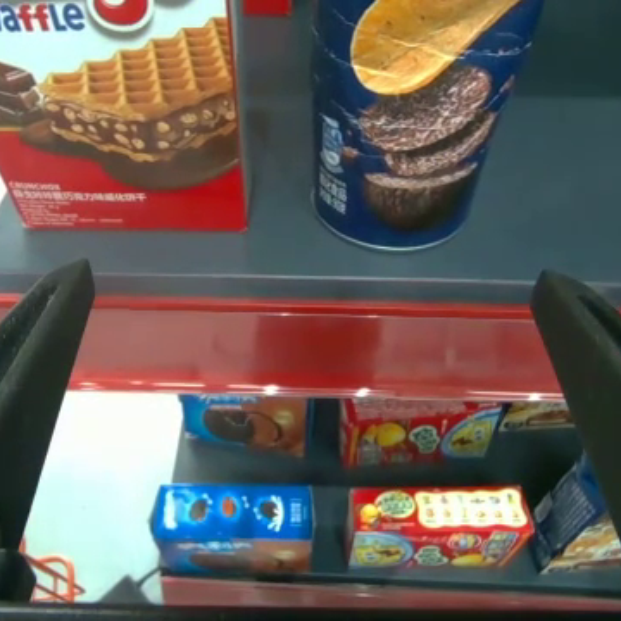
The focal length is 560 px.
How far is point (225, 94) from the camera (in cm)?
19.1
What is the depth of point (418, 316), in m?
0.214
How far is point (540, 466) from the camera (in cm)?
57.5
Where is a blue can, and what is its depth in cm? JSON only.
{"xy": [418, 59], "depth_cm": 17.2}
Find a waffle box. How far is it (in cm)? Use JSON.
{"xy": [97, 78], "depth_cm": 18.6}
